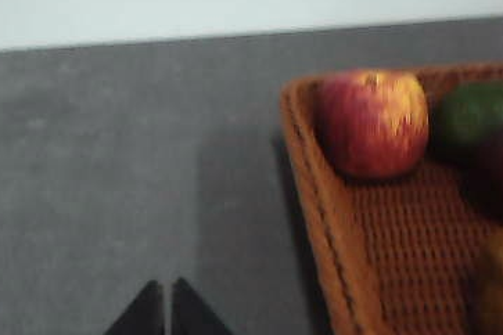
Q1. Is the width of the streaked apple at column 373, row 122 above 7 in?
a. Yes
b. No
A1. b

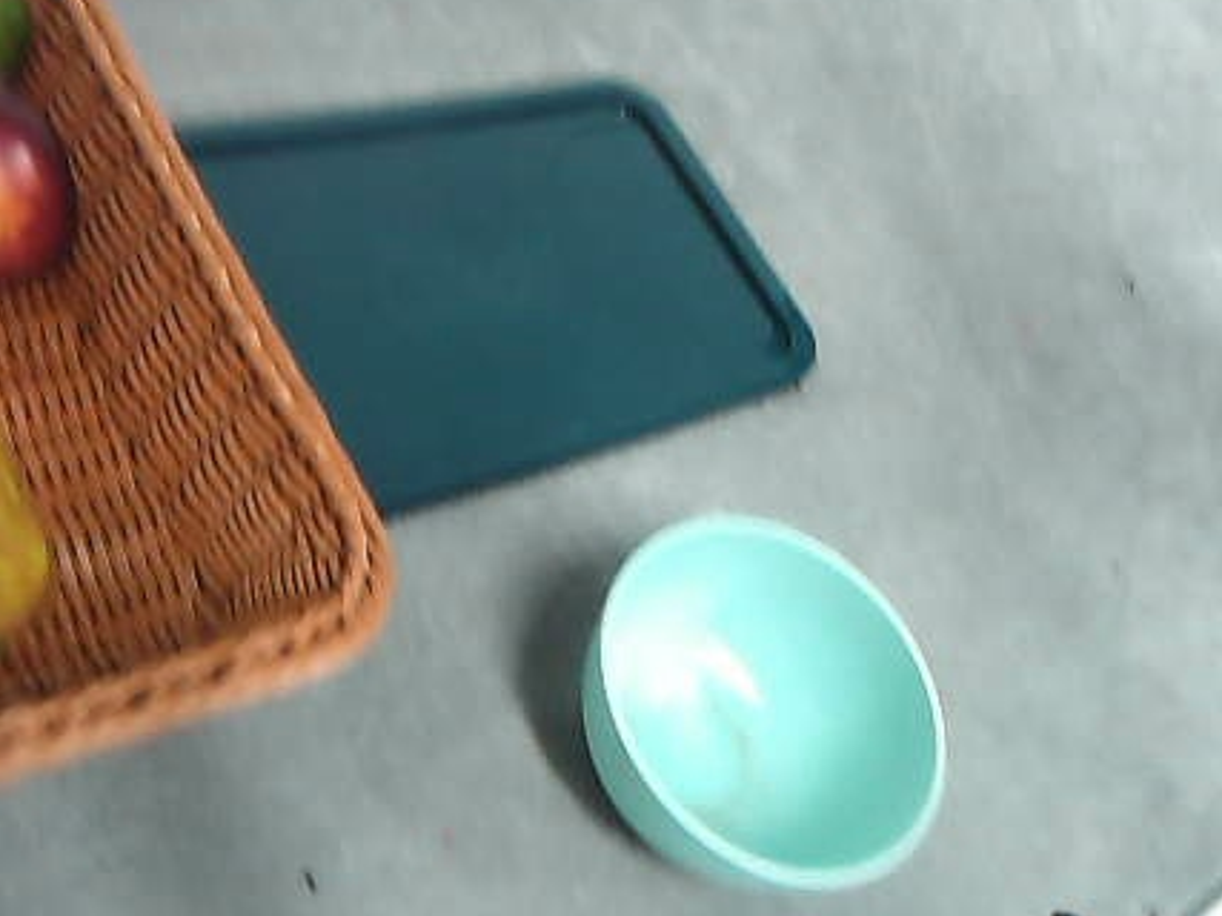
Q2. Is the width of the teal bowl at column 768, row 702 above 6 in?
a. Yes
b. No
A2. b

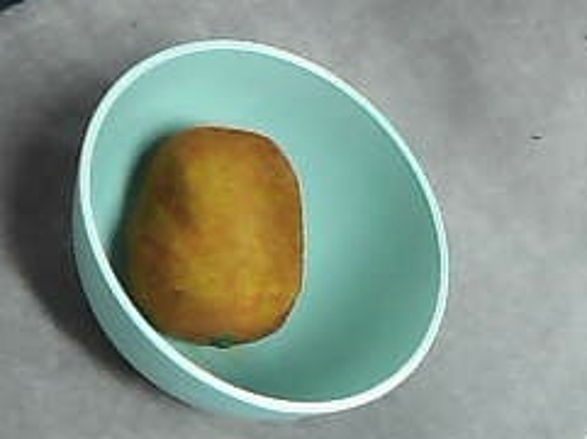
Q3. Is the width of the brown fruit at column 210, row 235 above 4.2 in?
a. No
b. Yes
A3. a

